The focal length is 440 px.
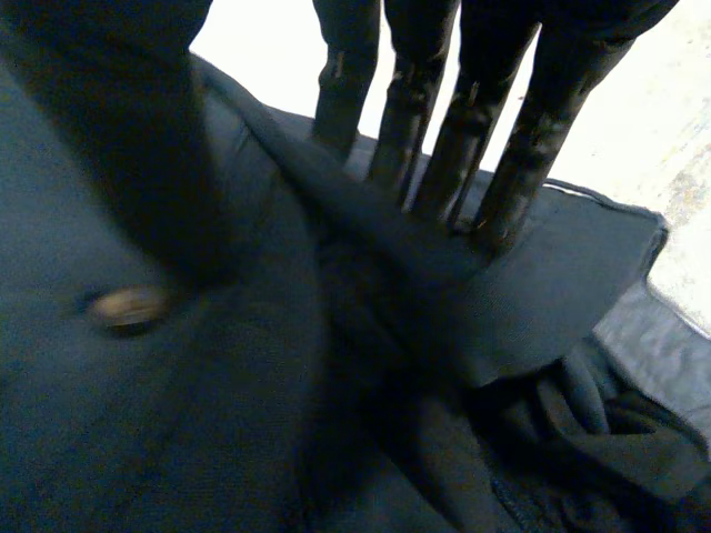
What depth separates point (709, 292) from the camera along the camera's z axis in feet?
1.557

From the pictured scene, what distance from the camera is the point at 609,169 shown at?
536mm

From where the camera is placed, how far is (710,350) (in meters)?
0.449

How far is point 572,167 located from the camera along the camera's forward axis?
56.6 cm

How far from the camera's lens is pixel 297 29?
712mm

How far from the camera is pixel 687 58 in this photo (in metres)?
0.475

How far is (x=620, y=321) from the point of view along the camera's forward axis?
1.440 ft

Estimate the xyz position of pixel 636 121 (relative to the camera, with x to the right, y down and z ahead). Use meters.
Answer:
(0.336, -0.167, 0.512)

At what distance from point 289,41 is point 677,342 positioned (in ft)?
2.114

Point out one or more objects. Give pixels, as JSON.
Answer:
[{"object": "button", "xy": [128, 308]}]

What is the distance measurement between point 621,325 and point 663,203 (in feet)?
0.563

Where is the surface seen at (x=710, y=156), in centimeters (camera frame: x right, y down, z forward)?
(38.6, -11.5, 46.7)

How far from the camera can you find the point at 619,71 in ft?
1.708
